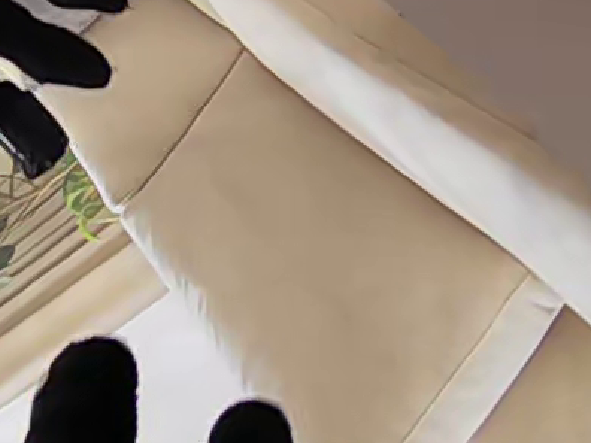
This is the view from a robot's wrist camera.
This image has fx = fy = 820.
Q1. The surface at (305, 215) is how far from the camera? Tell me briefly.
A1. 691 mm, roughly.

Q2. Let me know the depth of the surface at (361, 294). Tell me briefly.
A2. Its depth is about 625 mm.

Q3. What's nearer the camera in this picture, the surface at (257, 155) or the surface at (296, 297)? Tell me briefly.
A3. The surface at (296, 297).

